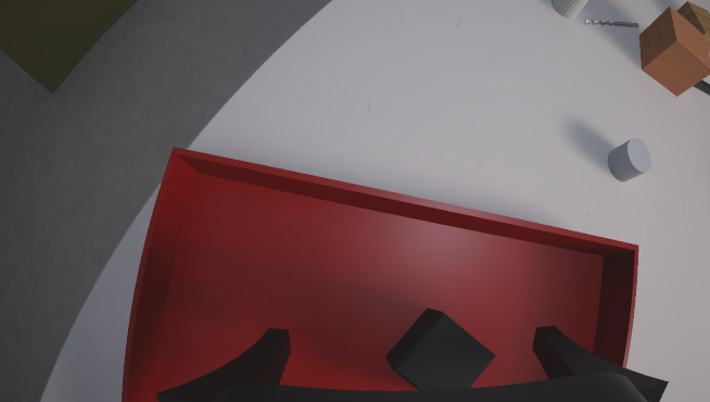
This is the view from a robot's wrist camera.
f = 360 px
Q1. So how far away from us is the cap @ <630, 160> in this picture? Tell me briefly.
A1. Roughly 13.3 centimeters.

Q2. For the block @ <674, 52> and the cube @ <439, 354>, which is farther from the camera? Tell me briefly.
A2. That would be the block.

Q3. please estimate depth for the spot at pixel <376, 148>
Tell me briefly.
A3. It's roughly 14.7 centimeters from the lens.

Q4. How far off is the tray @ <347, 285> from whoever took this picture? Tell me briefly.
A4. About 13.1 centimeters from the camera.

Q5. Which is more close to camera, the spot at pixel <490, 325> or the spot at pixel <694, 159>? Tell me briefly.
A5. It looks like the spot at pixel <490, 325> is nearer.

